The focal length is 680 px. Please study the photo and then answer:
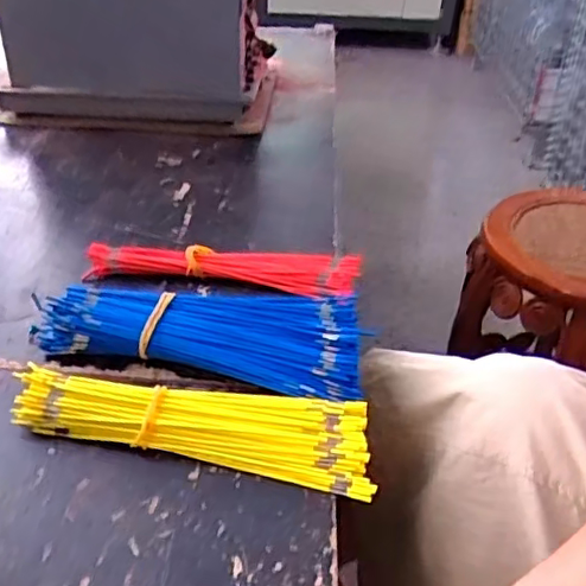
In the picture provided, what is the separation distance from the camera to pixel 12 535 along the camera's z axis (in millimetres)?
405

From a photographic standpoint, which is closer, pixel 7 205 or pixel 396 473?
pixel 396 473

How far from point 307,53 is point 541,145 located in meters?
0.817

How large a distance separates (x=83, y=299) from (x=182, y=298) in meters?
0.077

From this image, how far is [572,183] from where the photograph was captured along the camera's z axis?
1524mm

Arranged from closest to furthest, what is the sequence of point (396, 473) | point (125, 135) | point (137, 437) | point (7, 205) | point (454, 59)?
point (137, 437) < point (396, 473) < point (7, 205) < point (125, 135) < point (454, 59)

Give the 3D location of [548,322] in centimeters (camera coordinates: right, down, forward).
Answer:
(36.8, 4.2, 99.0)

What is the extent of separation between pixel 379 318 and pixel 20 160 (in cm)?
98.8

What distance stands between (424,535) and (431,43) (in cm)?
248.1

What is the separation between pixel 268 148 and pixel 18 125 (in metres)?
0.330

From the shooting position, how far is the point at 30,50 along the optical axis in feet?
3.281

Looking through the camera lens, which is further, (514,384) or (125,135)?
(125,135)

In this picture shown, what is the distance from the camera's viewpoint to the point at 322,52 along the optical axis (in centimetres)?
122.0

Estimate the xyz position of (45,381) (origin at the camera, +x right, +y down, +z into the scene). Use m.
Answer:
(-0.172, 0.061, 0.472)

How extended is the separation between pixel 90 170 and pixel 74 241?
0.465 ft

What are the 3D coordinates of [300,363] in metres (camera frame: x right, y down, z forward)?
(0.006, 0.051, 0.499)

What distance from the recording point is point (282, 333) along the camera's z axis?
0.517 metres

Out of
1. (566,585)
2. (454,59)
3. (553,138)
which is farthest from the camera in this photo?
(454,59)

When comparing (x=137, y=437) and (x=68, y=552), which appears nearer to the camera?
(x=68, y=552)

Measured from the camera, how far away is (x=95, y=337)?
0.511 m

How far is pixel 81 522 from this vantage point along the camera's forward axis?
0.413m

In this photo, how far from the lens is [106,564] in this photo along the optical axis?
0.391 meters

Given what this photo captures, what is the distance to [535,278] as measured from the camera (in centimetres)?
94.4
